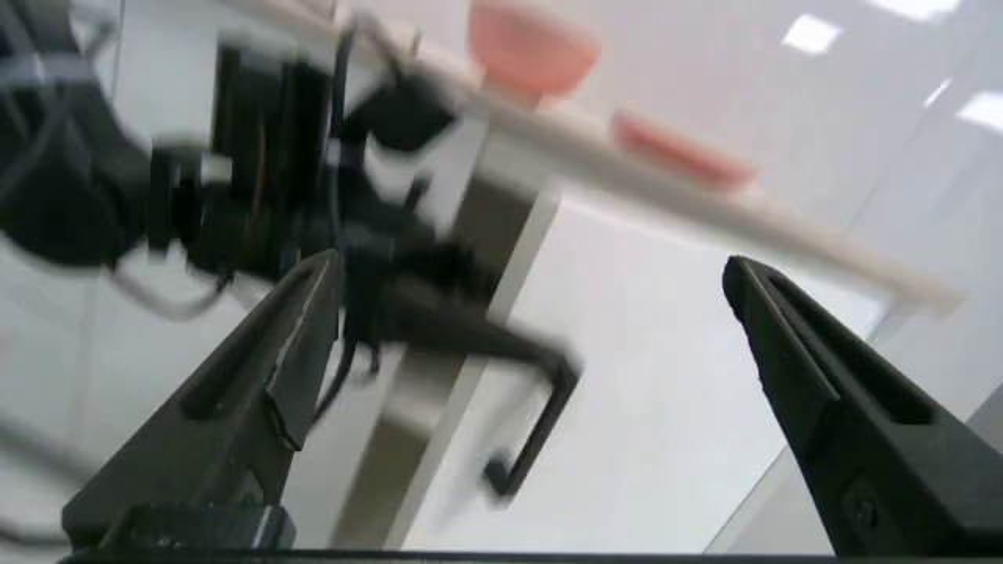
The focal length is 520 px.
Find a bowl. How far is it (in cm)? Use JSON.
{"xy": [535, 52], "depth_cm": 49.6}
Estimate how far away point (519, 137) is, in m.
0.471
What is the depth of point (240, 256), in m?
0.260
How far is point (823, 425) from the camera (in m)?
0.087
